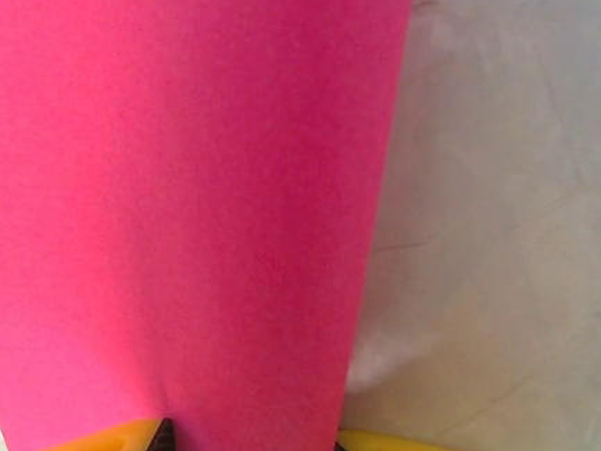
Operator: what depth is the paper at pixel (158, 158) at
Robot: 6.8 centimeters
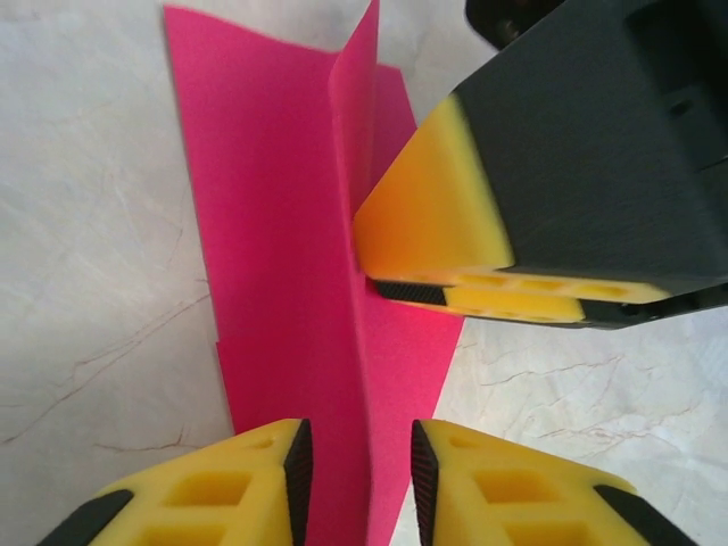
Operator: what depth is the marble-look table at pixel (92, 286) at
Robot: 9.9 centimeters
